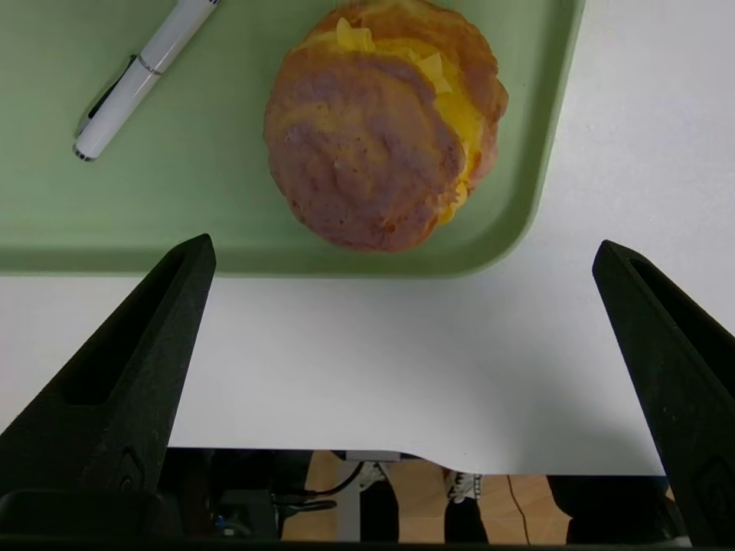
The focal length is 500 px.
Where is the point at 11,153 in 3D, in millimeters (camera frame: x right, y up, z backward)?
(-139, 48, -191)

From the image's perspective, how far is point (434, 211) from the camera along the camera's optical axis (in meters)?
0.15

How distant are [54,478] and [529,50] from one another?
17.9cm

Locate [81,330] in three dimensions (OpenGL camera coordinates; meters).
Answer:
(-0.144, -0.028, -0.247)

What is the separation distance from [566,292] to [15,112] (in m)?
0.24

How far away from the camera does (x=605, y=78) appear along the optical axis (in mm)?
178

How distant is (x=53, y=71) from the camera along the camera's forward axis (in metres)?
0.17

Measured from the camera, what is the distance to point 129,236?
0.698ft

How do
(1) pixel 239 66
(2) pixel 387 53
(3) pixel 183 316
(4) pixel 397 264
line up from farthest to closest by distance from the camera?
(4) pixel 397 264, (1) pixel 239 66, (2) pixel 387 53, (3) pixel 183 316

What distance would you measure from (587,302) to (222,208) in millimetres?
172

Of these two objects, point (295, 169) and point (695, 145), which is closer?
point (295, 169)

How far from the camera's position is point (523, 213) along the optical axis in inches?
7.98

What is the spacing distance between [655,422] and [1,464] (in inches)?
4.11

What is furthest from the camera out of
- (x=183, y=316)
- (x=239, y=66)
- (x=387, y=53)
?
(x=239, y=66)

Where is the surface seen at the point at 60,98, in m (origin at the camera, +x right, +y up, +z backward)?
(-0.113, 0.065, -0.179)

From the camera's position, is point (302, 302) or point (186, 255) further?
point (302, 302)

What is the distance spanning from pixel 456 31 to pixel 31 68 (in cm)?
14.8

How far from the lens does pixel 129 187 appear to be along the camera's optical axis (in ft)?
0.66

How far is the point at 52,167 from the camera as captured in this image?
0.19m

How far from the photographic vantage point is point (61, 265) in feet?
0.71

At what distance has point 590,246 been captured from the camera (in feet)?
0.72

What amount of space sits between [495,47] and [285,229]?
107 millimetres

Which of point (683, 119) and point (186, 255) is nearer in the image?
point (186, 255)
